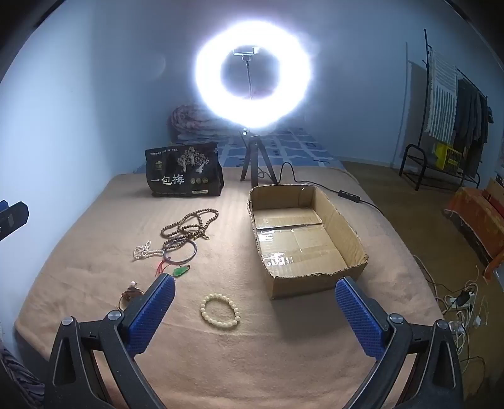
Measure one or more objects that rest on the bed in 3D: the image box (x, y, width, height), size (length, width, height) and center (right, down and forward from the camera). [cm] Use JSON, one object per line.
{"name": "cardboard box", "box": [249, 185, 120, 114], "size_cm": [27.5, 18.1, 6.8], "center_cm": [9.8, 5.3, 37.4]}

